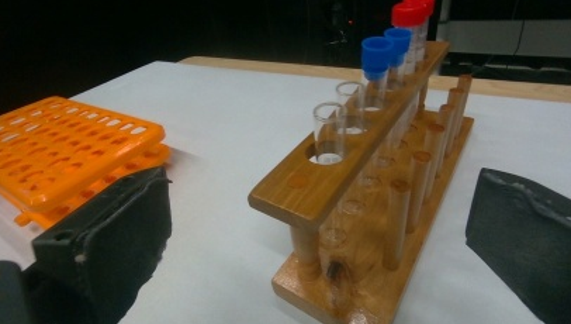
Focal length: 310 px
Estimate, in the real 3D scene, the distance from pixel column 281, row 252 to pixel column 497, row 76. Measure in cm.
202.1 centimetres
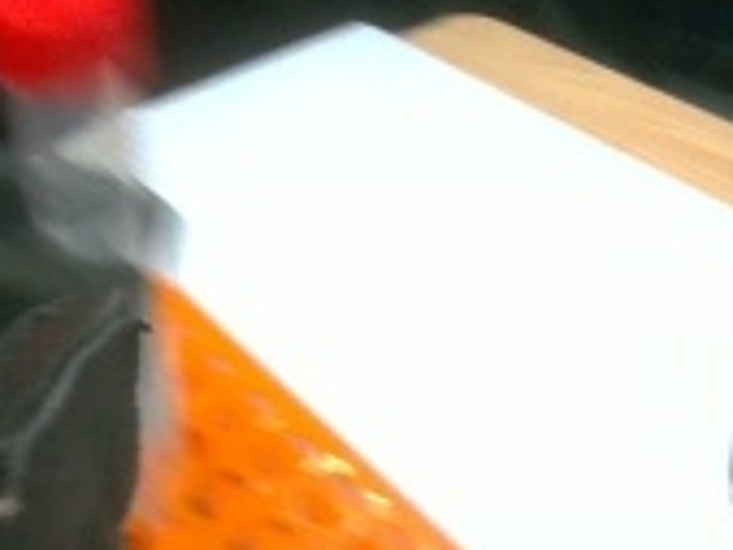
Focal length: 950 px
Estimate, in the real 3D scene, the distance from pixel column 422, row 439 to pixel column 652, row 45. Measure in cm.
140.6 centimetres
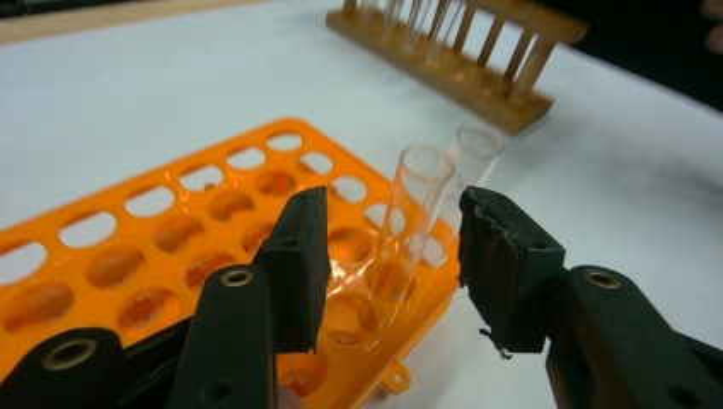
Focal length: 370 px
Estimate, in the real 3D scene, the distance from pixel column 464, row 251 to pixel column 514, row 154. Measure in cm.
22.2 centimetres
